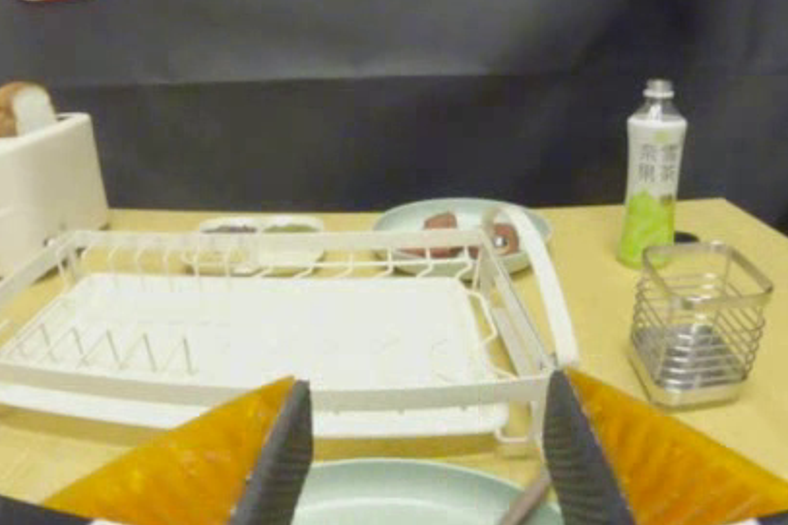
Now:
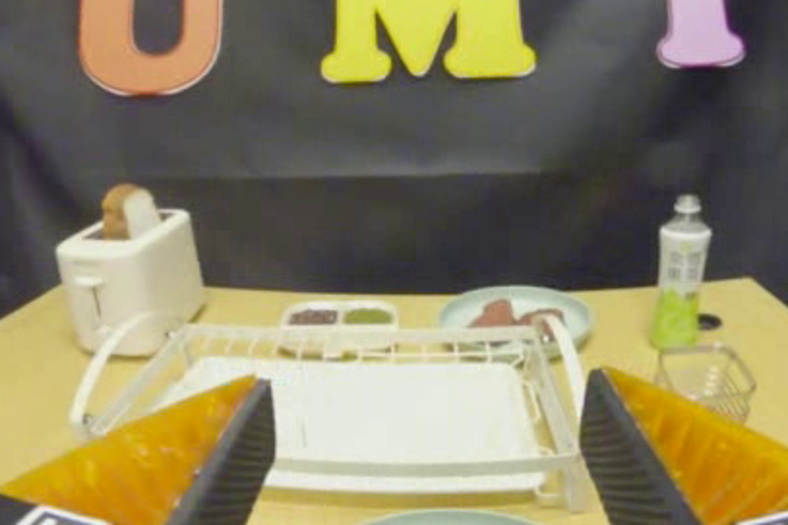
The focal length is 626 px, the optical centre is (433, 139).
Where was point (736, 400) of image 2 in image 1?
[743, 306]
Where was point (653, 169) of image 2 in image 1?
[612, 77]
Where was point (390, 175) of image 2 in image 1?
[318, 81]
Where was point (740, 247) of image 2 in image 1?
[708, 167]
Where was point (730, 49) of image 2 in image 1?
out of view
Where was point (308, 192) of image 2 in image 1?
[228, 102]
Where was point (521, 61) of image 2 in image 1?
out of view
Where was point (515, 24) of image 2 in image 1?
out of view
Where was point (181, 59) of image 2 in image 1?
out of view
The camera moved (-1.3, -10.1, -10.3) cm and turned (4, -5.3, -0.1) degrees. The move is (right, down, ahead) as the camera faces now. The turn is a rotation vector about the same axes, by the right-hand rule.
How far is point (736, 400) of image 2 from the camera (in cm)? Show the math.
Same point in image 1: (743, 306)
Lens distortion: too large to triangulate
Depth ≈ 41.8 cm
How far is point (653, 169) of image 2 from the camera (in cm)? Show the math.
Same point in image 1: (612, 77)
Lens distortion: too large to triangulate
Depth ≈ 101.5 cm
